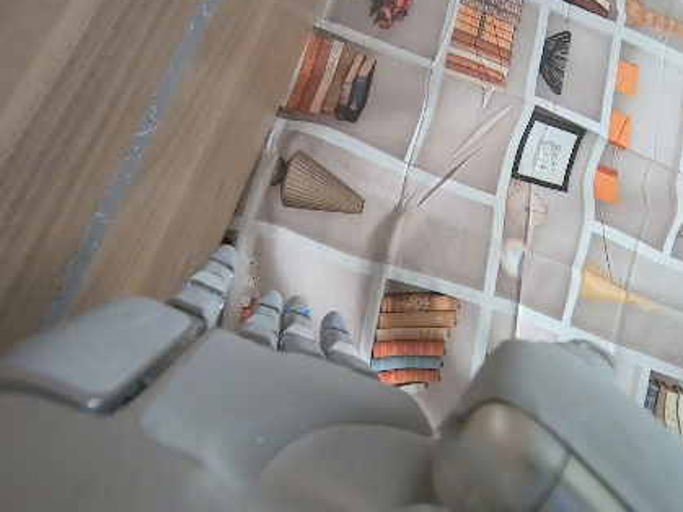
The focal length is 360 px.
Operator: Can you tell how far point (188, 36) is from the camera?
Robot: It's 24.2 centimeters away.
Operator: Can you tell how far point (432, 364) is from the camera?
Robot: It's 50.6 centimeters away.
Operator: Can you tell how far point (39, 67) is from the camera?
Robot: It's 14.7 centimeters away.
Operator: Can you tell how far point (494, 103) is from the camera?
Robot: It's 58.6 centimeters away.
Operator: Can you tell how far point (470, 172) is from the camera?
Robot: It's 57.3 centimeters away.
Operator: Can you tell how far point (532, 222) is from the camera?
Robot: It's 55.9 centimeters away.
